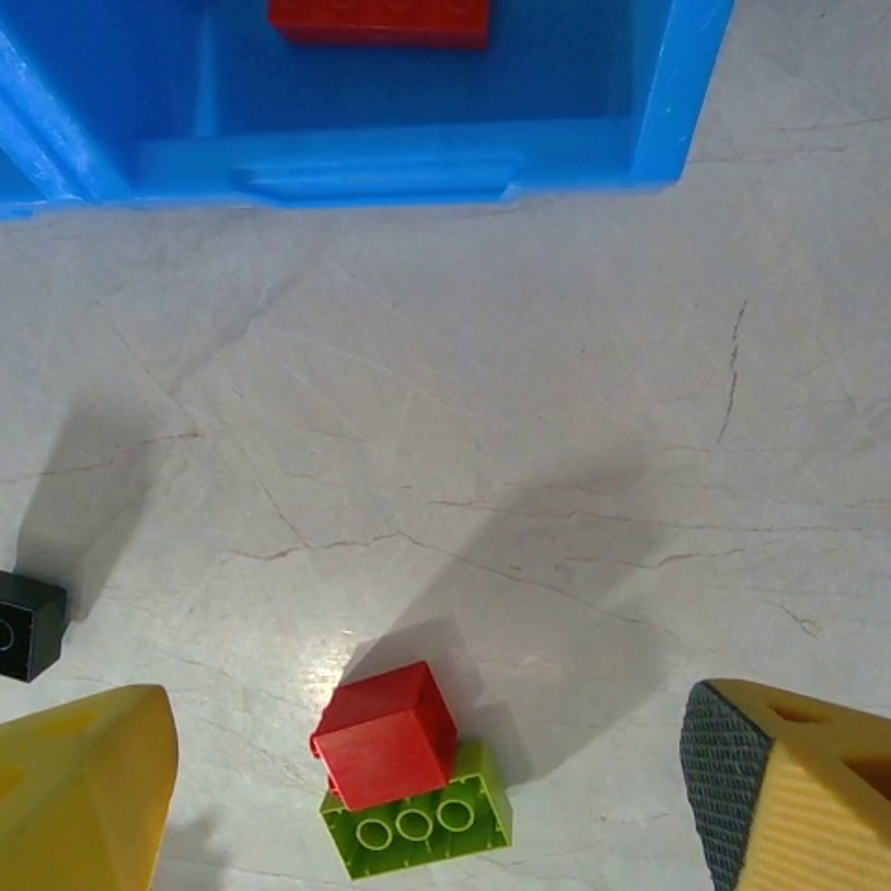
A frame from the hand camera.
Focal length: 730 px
If the lime-green lego at x=466, y=817 were shoved straight away from the black cube at x=12, y=617, which way would it slide in the camera's view, left or right?
Right.
If this photo were printed and then turned round through a half circle, which side would the black cube at x=12, y=617 be on, right or left?
Right.
Hooking the blue tray at x=136, y=103 and towing it leftward across the picture would take it which way, away from the centre or toward the centre?
Away from the centre.
